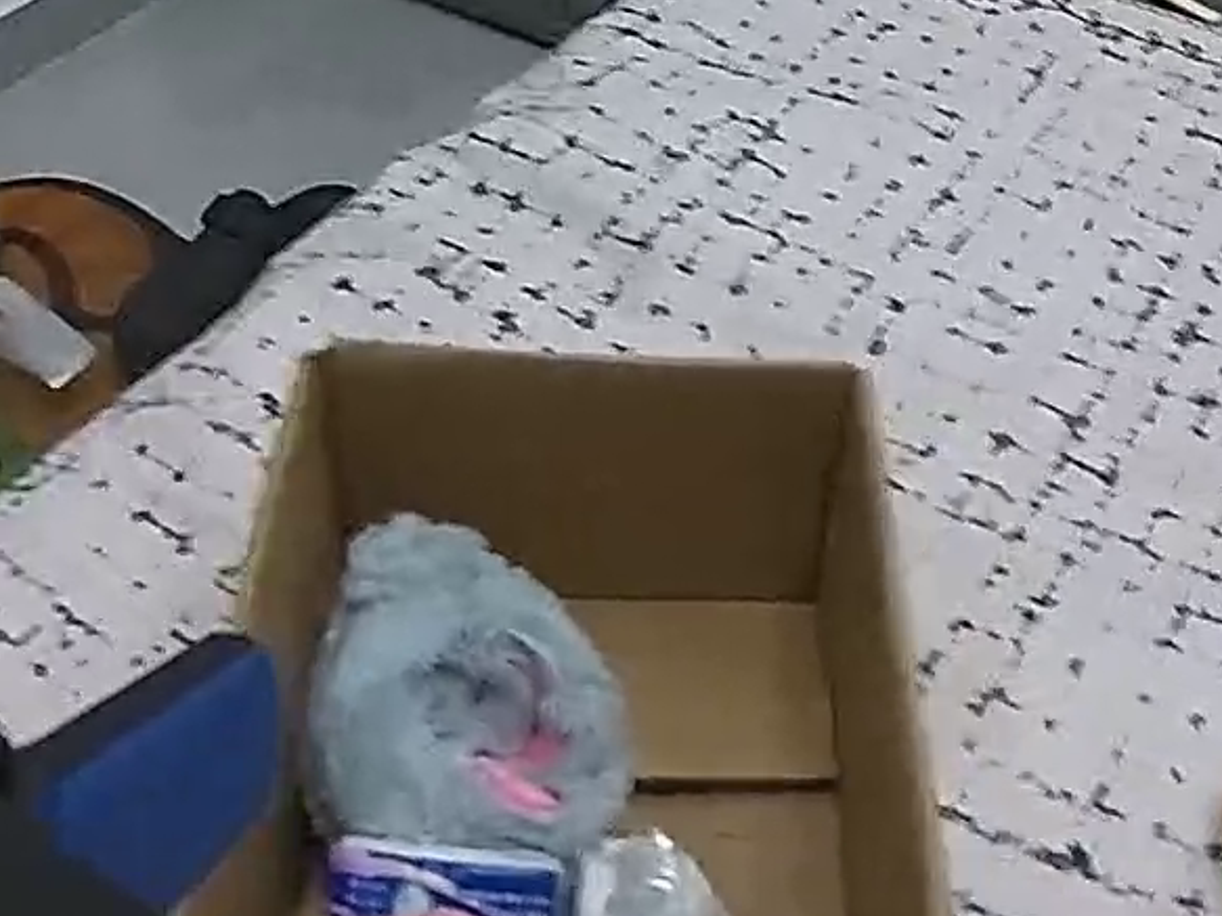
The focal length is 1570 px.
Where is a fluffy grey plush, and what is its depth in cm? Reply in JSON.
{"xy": [462, 715], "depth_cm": 36.6}
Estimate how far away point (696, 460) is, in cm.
43.8
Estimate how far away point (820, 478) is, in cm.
44.3
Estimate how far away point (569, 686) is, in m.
0.367
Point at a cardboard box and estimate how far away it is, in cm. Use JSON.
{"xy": [707, 508], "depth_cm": 44.8}
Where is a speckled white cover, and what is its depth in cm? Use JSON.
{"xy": [1218, 328], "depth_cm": 61.0}
